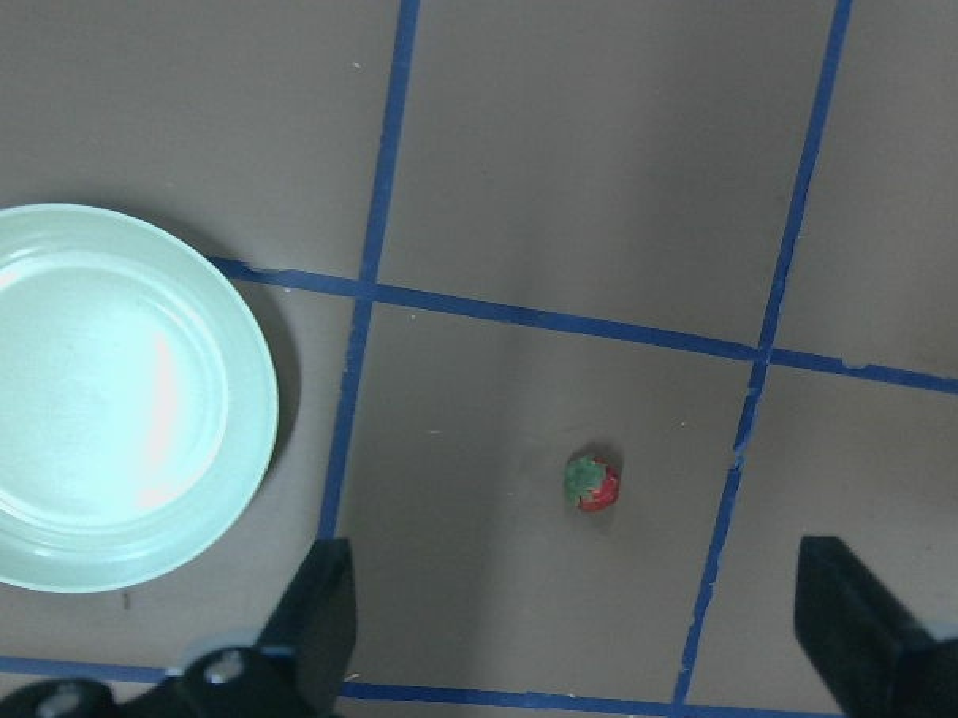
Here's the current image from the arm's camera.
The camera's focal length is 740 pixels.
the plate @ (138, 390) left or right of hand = Left
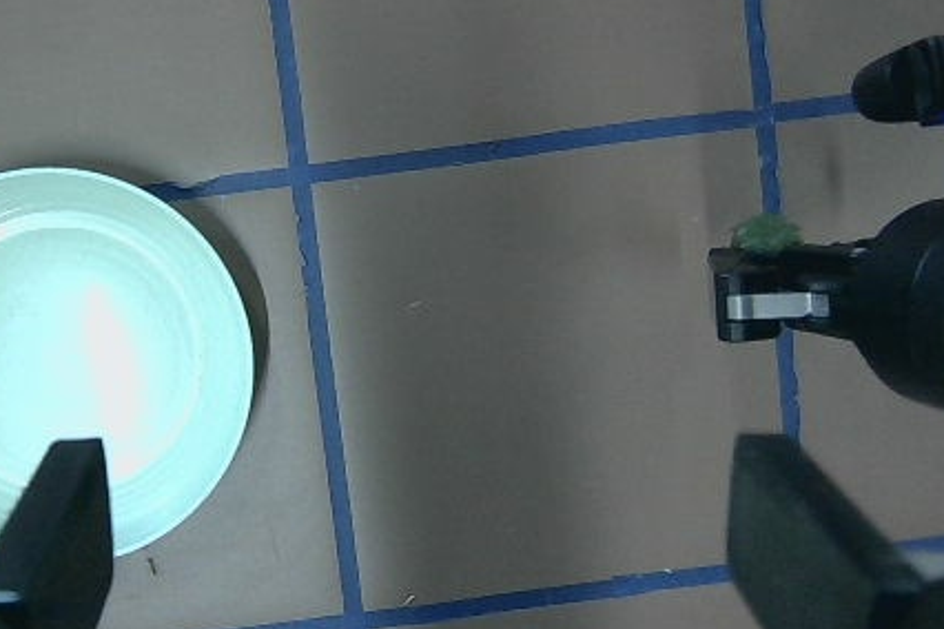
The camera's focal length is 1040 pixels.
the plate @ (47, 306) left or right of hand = Left
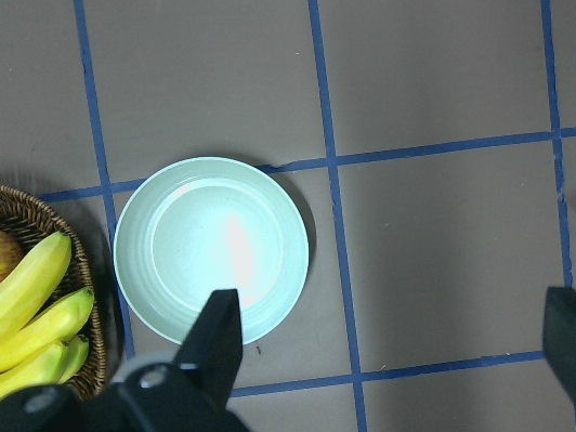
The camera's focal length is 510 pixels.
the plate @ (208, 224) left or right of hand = Left
